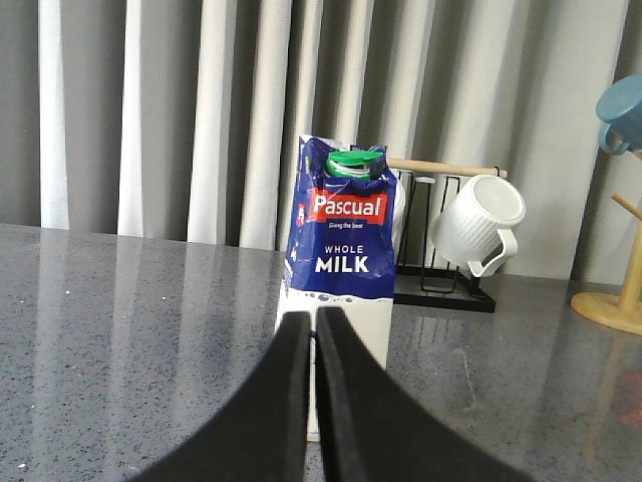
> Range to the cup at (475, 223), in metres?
0.574 m
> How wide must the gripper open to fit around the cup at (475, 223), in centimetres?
11.8 cm
